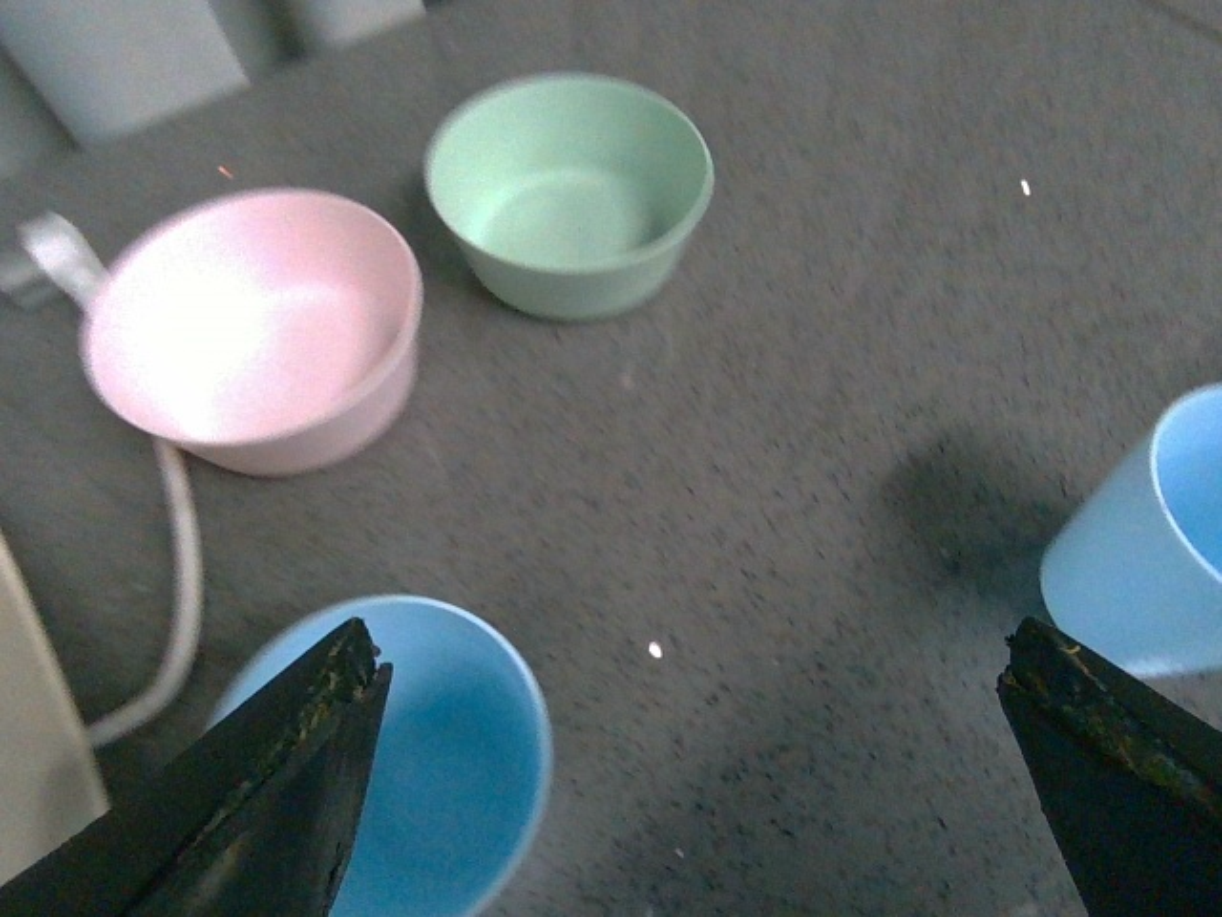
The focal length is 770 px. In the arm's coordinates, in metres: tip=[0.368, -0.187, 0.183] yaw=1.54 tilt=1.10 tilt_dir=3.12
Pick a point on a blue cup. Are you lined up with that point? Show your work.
Blue cup: at (455, 801)
Where the gripper would land if lowered straight down: (631, 812)
Gap right in the image: about -0.055 m
Gap up in the image: about 0.002 m
Image right, in the arm's axes = (cos(yaw), sin(yaw)) = (cos(1.54), sin(1.54)) = (0.031, 1.000)
Image up, in the arm's axes = (-sin(yaw), cos(yaw)) = (-1.000, 0.031)
Move = gap right * image right + gap up * image up = -0.055 * (0.031, 1.000) + 0.002 * (-1.000, 0.031) = (-0.004, -0.055) m
New position = tip + move = (0.368, -0.187) + (-0.004, -0.055) = (0.364, -0.242) m
Distance to move = sqrt((-0.004)^2 + (-0.055)^2) = 0.055 m
Lined up (within 0.02 m)? 0.055 >= 0.02, so no
